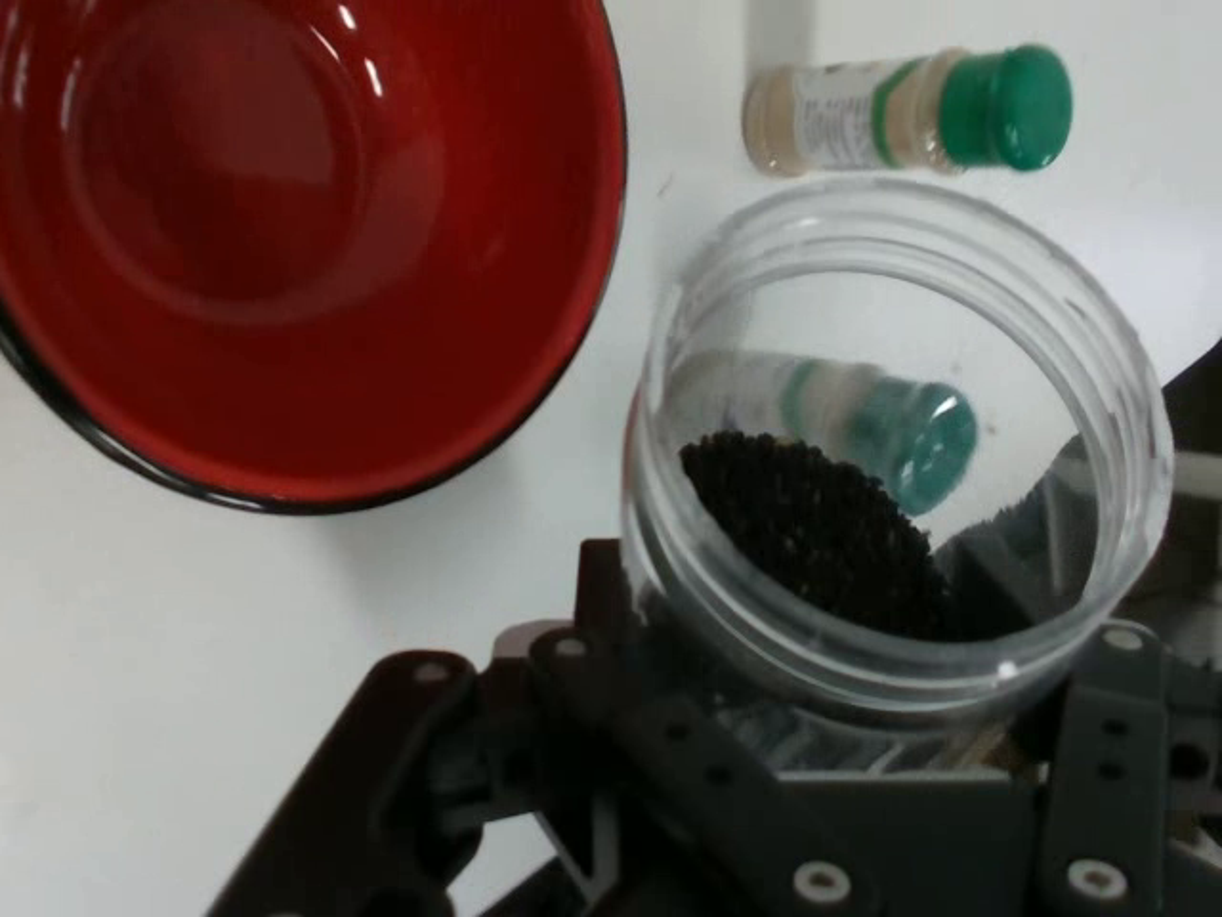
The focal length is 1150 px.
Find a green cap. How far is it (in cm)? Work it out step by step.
Location: (1007, 104)
Opposite edges: (940, 108), (1072, 108)
Size in the image = 1072 - 940 = 132 px
True size ≈ 3.9 cm
Depth = focal length × true size / size in the image = 1150 × 3.9 / 132 = 34.0 cm
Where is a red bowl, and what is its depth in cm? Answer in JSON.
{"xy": [308, 230], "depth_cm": 29.8}
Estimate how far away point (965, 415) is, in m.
0.340
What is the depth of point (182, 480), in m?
0.227
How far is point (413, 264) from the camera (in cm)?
30.6
